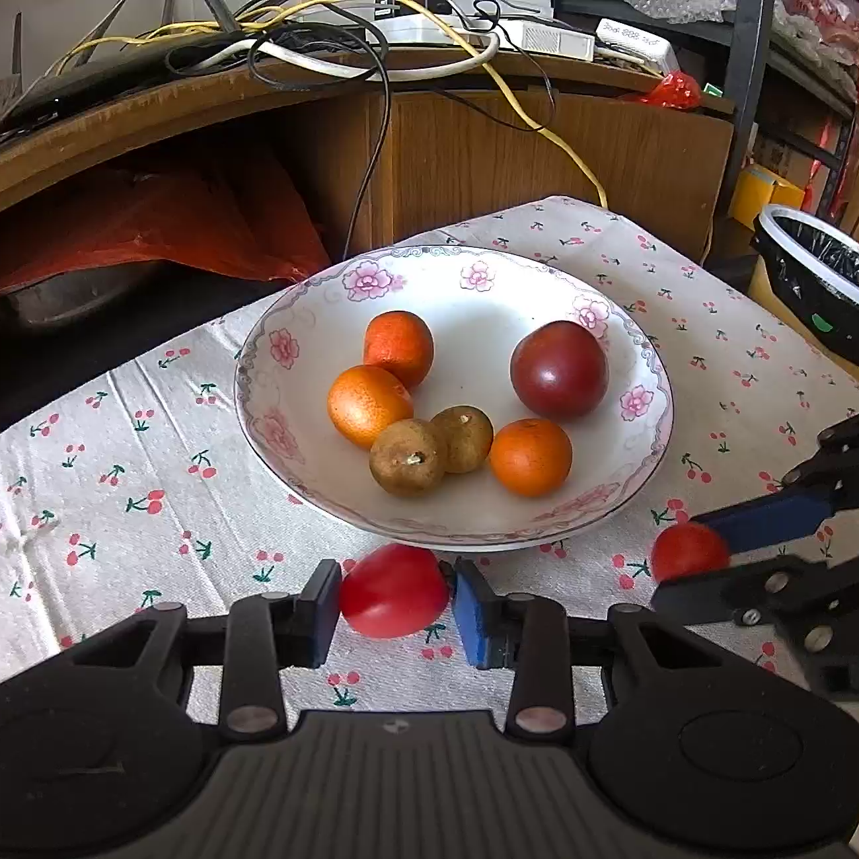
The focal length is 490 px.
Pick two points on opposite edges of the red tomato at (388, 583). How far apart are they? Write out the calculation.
Real size ≈ 2.8 cm
Edge pixels: (375, 550), (408, 635)
Apparent size = √((408 - 375)² + (635 - 550)²) = 91 px
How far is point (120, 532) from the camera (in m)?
0.175
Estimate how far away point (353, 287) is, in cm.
24.4
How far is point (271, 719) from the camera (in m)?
0.060
